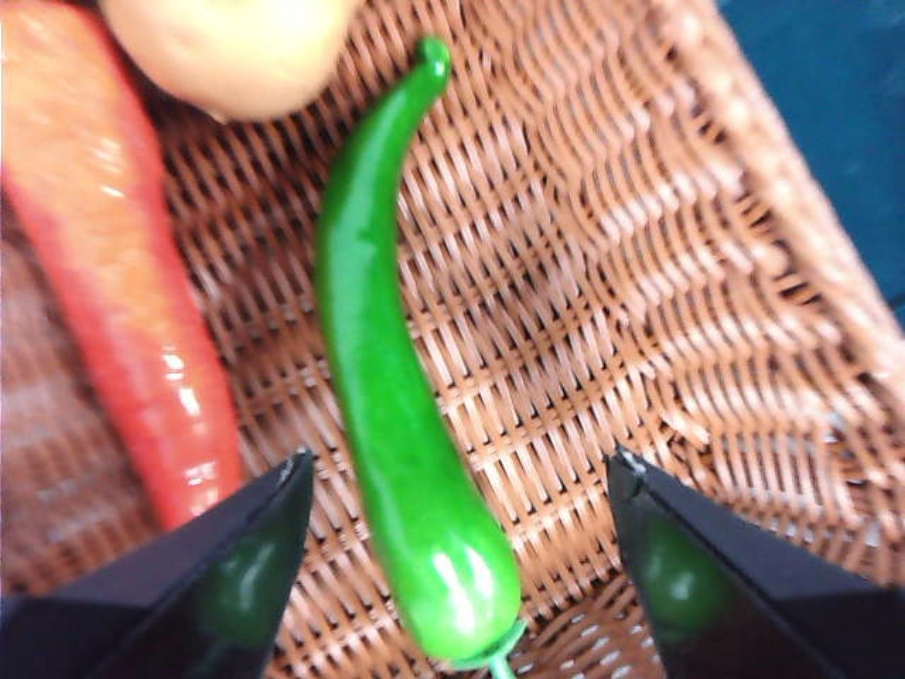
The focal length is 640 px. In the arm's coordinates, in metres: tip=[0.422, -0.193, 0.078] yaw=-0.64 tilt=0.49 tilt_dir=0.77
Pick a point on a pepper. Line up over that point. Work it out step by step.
Pepper: pixel (389, 410)
Spot straight below the gripper: (455, 463)
Gap right in the image ≈ -0.015 m
Gap up in the image ≈ 0.012 m
Image right, in the arm's axes = (cos(yaw), sin(yaw)) = (cos(-0.64), sin(-0.64)) = (0.802, -0.597)
Image up, in the arm's axes = (-sin(yaw), cos(yaw)) = (0.597, 0.802)
Move = gap right * image right + gap up * image up = -0.015 * (0.802, -0.597) + 0.012 * (0.597, 0.802) = (-0.005, 0.019) m
Goal = tip + move = (0.422, -0.193) + (-0.005, 0.019) = (0.417, -0.174) m
Distance to move = sqrt((-0.005)^2 + 0.019^2) = 0.01965 m
Already lined up (within 0.02 m)? 0.01965 < 0.02, so yes
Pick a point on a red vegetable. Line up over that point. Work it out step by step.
Red vegetable: pixel (120, 283)
Spot straight below the gripper: (455, 463)
Gap right in the image ≈ -0.079 m
Gap up in the image ≈ 0.042 m
Image right, in the arm's axes = (cos(yaw), sin(yaw)) = (cos(-0.64), sin(-0.64)) = (0.802, -0.597)
Image up, in the arm's axes = (-sin(yaw), cos(yaw)) = (0.597, 0.802)
Move = gap right * image right + gap up * image up = -0.079 * (0.802, -0.597) + 0.042 * (0.597, 0.802) = (-0.038, 0.081) m
Goal = tip + move = (0.422, -0.193) + (-0.038, 0.081) = (0.384, -0.112) m
Distance to move = sqrt((-0.038)^2 + 0.081^2) = 0.089 m
Already lined up (within 0.02 m)? 0.089 >= 0.02, so no
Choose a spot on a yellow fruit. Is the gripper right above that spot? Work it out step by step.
Yellow fruit: pixel (234, 48)
Spot straight below the gripper: (455, 463)
Gap right in the image ≈ -0.052 m
Gap up in the image ≈ 0.096 m
Image right, in the arm's axes = (cos(yaw), sin(yaw)) = (cos(-0.64), sin(-0.64)) = (0.802, -0.597)
Image up, in the arm's axes = (-sin(yaw), cos(yaw)) = (0.597, 0.802)
Move = gap right * image right + gap up * image up = -0.052 * (0.802, -0.597) + 0.096 * (0.597, 0.802) = (0.016, 0.108) m
Goal = tip + move = (0.422, -0.193) + (0.016, 0.108) = (0.438, -0.085) m
Distance to move = sqrt(0.016^2 + 0.108^2) = 0.109 m
Lined up (within 0.02 m)? 0.109 >= 0.02, so no
